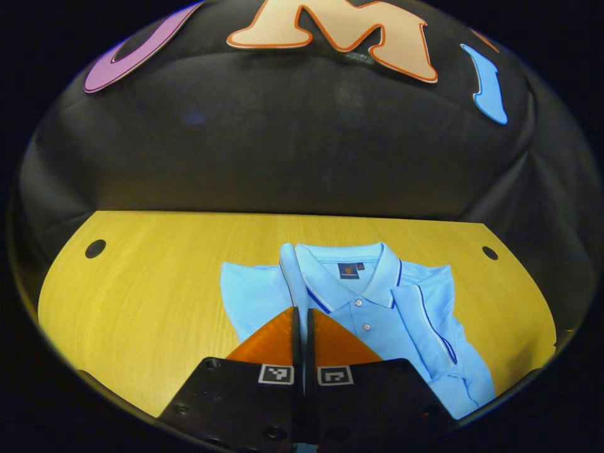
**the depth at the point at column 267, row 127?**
Close to 246 millimeters.

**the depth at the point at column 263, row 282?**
Close to 212 millimeters.

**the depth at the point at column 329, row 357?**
Close to 77 millimeters.

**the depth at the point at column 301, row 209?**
Close to 351 millimeters.

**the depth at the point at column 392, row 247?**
Close to 303 millimeters.

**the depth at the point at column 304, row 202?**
Close to 343 millimeters.

